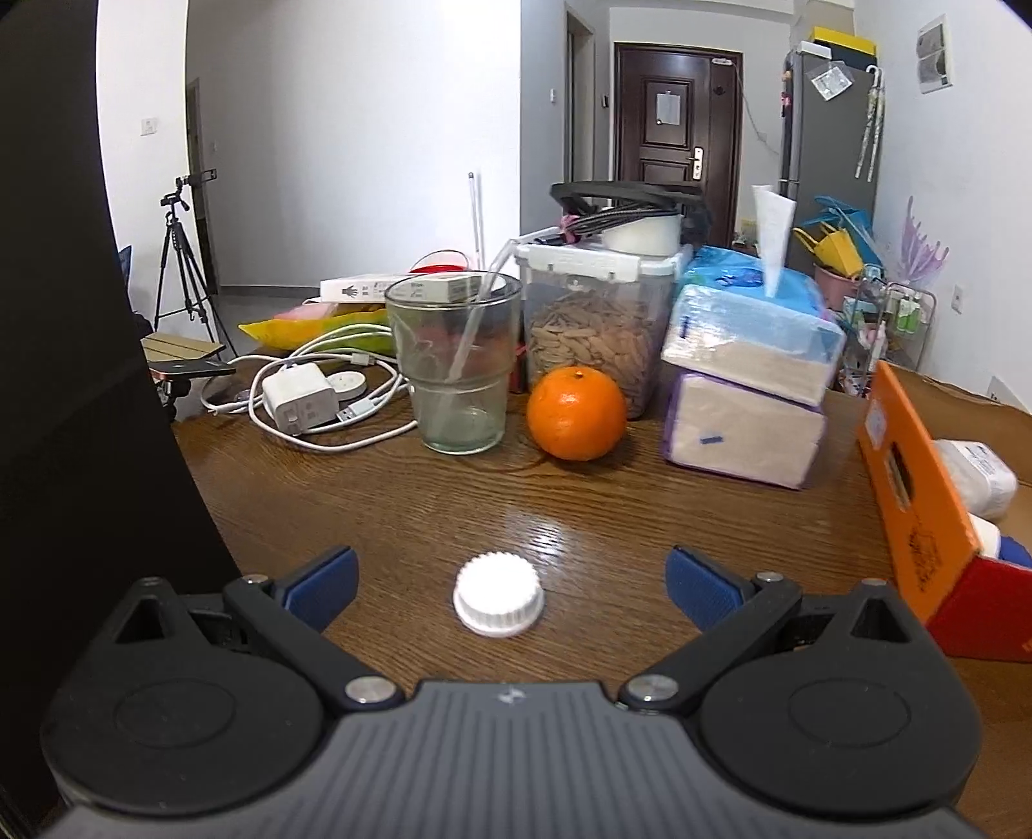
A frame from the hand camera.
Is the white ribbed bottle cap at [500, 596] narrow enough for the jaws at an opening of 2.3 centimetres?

nope

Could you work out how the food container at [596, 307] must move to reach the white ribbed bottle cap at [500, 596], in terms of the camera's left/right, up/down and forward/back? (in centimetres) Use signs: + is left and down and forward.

6.4, 16.1, -11.8

